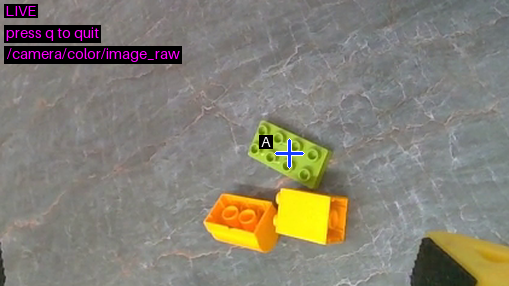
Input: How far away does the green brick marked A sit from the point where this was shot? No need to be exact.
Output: Around 37 centimetres.
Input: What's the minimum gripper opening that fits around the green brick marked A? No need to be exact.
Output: The green brick marked A: about 3 centimetres.
